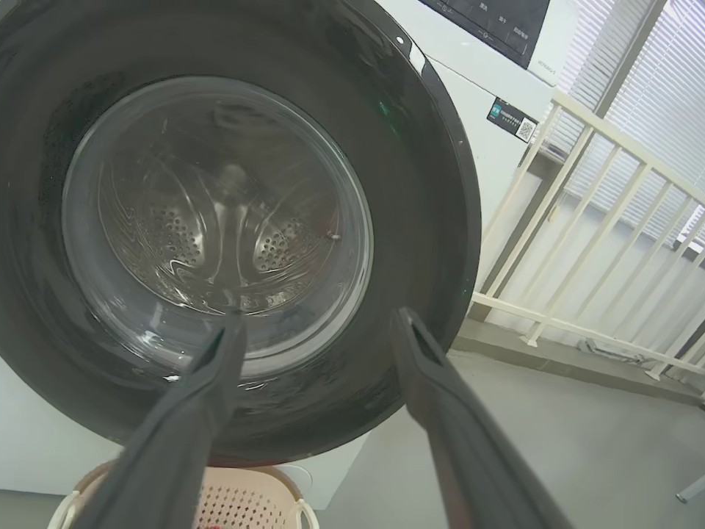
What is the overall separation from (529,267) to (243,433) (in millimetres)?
1653

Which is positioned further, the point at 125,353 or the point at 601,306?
the point at 601,306

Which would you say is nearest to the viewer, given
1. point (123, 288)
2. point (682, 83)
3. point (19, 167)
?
point (19, 167)

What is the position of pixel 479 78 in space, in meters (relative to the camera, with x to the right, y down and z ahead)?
(0.137, -0.200, 0.384)

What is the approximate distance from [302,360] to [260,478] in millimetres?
228

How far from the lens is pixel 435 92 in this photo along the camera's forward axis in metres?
0.28

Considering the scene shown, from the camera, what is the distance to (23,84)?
0.24m

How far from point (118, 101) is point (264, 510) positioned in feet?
1.81

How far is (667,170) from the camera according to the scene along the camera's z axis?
1.58 metres

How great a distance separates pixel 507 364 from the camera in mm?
1672

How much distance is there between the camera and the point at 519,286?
1.77 m

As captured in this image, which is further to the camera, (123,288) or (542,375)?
(542,375)

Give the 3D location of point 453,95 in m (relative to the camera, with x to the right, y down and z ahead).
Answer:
(0.108, -0.181, 0.381)

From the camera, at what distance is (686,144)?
5.250 ft

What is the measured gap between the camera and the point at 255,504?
50.9cm

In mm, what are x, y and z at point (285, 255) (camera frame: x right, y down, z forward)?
(-81, -10, 424)

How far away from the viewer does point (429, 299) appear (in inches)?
13.97

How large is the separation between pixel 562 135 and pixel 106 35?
64.67 inches

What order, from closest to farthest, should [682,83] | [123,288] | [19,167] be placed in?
[19,167], [123,288], [682,83]

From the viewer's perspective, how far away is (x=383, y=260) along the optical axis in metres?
0.36

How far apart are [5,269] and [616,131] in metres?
1.89

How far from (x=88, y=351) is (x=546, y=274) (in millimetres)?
1837

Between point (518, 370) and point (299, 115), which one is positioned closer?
point (299, 115)
